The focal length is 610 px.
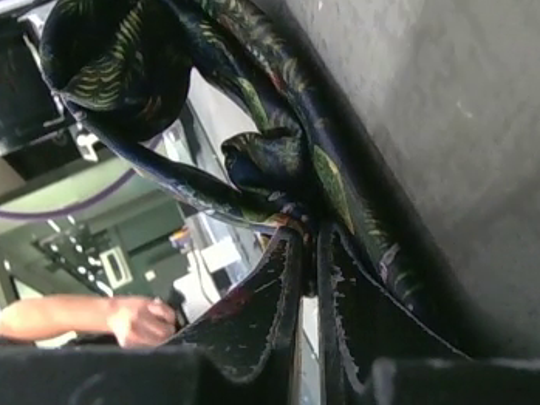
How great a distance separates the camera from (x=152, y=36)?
0.14 metres

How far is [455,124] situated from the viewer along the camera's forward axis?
0.233 ft

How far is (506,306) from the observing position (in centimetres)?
8.0

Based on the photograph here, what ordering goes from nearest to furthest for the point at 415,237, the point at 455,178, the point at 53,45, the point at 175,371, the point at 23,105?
the point at 175,371 → the point at 455,178 → the point at 415,237 → the point at 53,45 → the point at 23,105

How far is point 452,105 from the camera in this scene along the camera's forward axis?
0.229 ft

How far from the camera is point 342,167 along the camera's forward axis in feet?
0.36

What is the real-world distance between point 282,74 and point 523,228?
64 mm

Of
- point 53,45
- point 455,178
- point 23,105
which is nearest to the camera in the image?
point 455,178

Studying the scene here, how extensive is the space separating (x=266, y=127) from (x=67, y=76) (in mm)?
43

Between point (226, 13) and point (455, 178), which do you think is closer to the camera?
point (455, 178)

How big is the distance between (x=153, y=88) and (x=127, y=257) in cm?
492.0

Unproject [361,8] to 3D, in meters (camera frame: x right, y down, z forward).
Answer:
(0.013, -0.027, 0.082)

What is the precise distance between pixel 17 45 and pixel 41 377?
0.44 metres

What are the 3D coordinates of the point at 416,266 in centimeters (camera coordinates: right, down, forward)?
(2.6, 1.1, 10.5)

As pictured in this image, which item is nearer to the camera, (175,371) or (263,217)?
(175,371)

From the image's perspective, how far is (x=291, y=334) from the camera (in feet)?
0.28

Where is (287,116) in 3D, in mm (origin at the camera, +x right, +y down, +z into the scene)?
(4, -19, 131)

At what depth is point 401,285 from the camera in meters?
0.10

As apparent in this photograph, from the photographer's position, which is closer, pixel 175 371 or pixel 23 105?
pixel 175 371

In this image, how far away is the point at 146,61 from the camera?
0.14 m

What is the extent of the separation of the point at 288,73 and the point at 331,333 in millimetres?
53

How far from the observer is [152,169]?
13.8 cm

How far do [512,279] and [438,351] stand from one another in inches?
0.52
